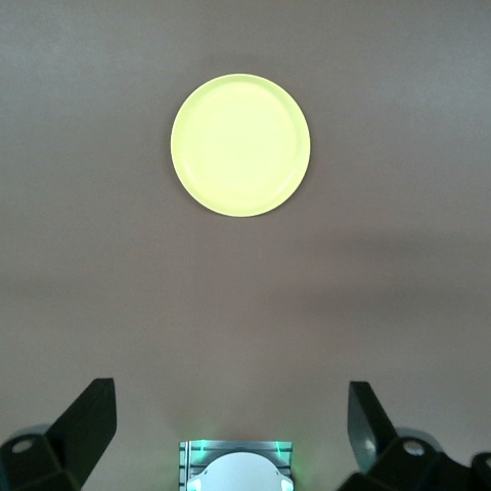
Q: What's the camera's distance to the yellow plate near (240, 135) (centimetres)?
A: 53.1
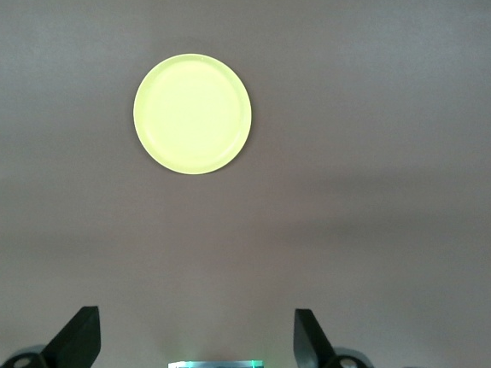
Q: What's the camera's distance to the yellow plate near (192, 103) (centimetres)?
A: 52.3
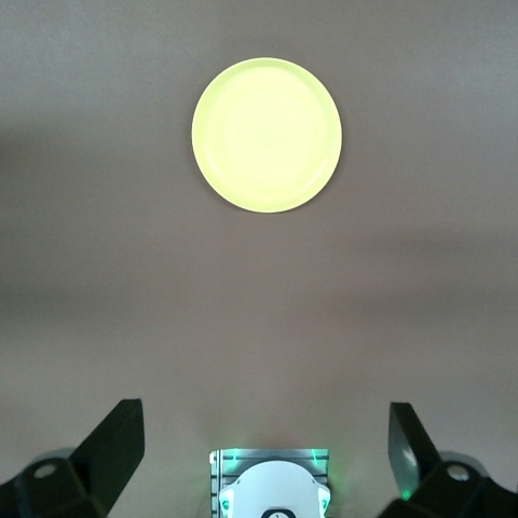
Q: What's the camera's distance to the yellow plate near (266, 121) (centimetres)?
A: 52.0
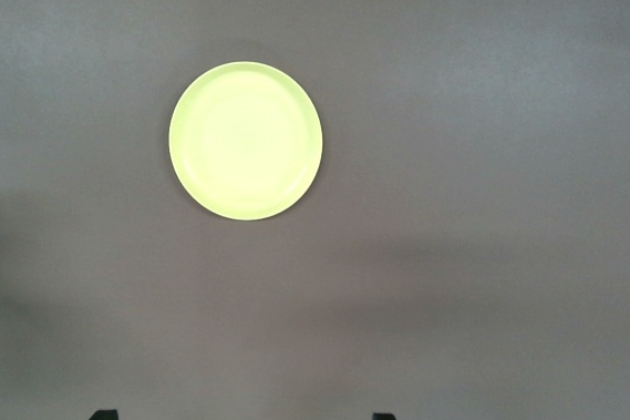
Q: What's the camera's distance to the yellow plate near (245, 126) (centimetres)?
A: 52.1
